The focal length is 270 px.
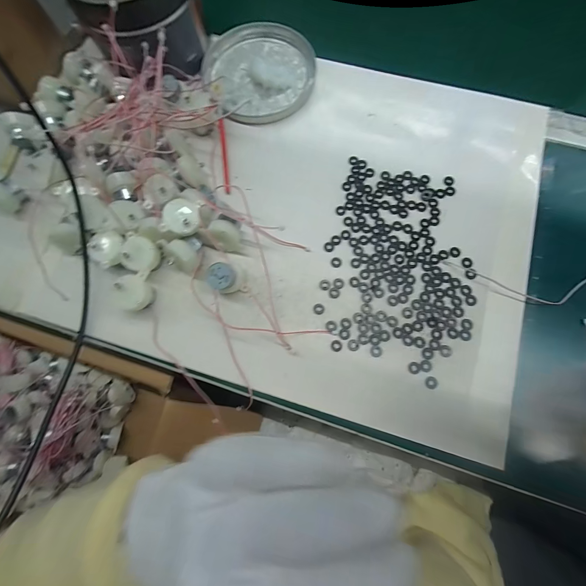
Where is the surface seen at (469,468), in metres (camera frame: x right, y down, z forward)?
(0.150, 0.149, 0.232)

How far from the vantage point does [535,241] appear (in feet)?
0.89

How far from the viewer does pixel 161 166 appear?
0.904ft

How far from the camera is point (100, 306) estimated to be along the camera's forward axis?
10.47 inches

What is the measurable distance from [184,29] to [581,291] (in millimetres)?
479

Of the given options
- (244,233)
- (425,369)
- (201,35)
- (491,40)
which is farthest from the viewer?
(491,40)

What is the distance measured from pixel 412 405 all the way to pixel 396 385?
0.02m

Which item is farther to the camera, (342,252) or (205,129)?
(205,129)

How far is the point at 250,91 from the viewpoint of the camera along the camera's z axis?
320 mm

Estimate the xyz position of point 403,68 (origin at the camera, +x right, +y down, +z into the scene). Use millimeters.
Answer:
(333, -678, 827)

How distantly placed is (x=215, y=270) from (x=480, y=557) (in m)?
0.41

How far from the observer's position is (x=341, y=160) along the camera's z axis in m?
0.30

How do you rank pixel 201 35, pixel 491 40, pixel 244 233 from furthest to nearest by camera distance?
pixel 491 40 > pixel 201 35 > pixel 244 233

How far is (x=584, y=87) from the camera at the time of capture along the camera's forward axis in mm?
618

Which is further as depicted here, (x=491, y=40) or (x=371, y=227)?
(x=491, y=40)

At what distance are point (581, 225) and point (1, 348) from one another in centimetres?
77.4

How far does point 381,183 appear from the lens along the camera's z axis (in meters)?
0.29

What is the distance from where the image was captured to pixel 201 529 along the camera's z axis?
0.350ft

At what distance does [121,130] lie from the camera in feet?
0.90

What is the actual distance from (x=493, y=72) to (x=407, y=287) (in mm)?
857

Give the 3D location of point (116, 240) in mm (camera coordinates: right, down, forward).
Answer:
(-166, -49, 257)

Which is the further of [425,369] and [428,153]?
[428,153]

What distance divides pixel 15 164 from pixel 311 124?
333 millimetres
